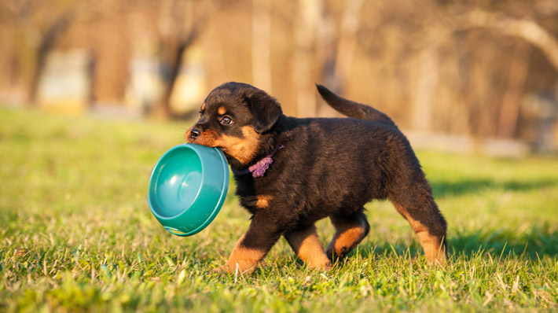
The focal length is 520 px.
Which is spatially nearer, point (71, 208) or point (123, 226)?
point (123, 226)

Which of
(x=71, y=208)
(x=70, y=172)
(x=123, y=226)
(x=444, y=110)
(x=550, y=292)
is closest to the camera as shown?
(x=550, y=292)

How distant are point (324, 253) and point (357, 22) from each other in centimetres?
1429

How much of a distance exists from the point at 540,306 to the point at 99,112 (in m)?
21.7

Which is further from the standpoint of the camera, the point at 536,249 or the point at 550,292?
the point at 536,249

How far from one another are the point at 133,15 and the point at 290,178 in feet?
80.2

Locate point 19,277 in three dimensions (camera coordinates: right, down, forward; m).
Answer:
(-1.35, 0.62, 2.67)

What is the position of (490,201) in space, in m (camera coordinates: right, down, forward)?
(2.87, 0.61, 6.99)

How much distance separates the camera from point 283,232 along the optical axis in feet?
10.7

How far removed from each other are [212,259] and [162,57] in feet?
68.7

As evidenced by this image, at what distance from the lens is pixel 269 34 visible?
93.5 feet

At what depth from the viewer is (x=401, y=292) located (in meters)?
2.73

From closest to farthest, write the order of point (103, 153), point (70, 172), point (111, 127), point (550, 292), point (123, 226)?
point (550, 292)
point (123, 226)
point (70, 172)
point (103, 153)
point (111, 127)

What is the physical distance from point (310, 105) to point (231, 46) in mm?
14592

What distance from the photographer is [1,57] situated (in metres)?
36.3

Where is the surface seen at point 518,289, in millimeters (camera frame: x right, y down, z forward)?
(1336, 740, 2879)

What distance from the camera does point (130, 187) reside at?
723 cm

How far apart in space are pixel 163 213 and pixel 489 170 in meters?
10.5

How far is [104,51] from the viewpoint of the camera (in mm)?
29531

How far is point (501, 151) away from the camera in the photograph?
20984 millimetres

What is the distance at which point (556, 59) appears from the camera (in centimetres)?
1297

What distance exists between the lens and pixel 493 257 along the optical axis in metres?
3.99
